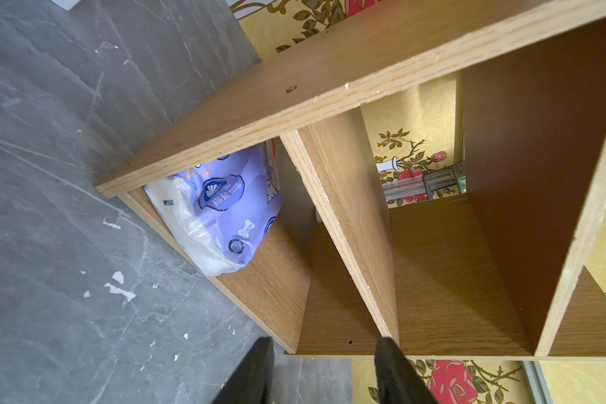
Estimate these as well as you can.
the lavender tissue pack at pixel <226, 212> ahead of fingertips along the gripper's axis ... 5.2 in.
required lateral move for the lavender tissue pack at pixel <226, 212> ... Left.
